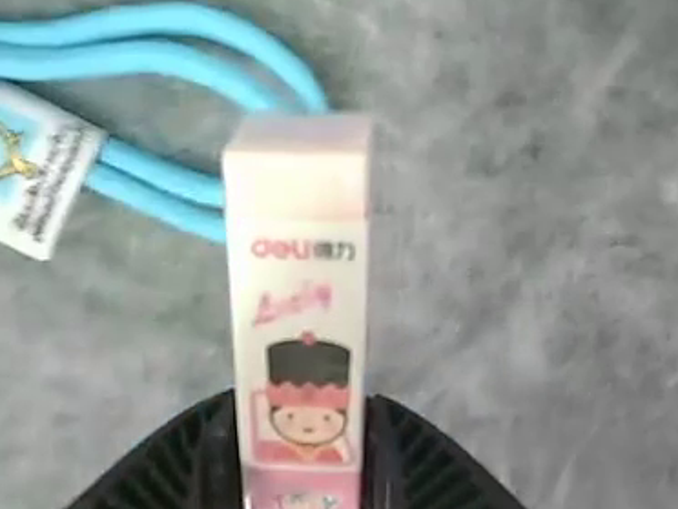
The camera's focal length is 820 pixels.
How much distance lies between point <37, 493> and point <365, 93>, point to point, in millimeters? Roughly is fine.
137 millimeters
Depth to the small white tag @ <2, 168>, please. [millimeters] Roughly is fine.
169 millimeters
Next, the distance between point <460, 292> and the small white tag @ <2, 168>. [millimeters] Roughly is fine.
99 millimeters
Depth reading at point <365, 93>, in millimeters? Roughly is fine.
164 millimeters
what is the distance from camera to point <37, 493> minus the distance to point <64, 152>
[millimeters] Roughly is fine.
48 millimeters
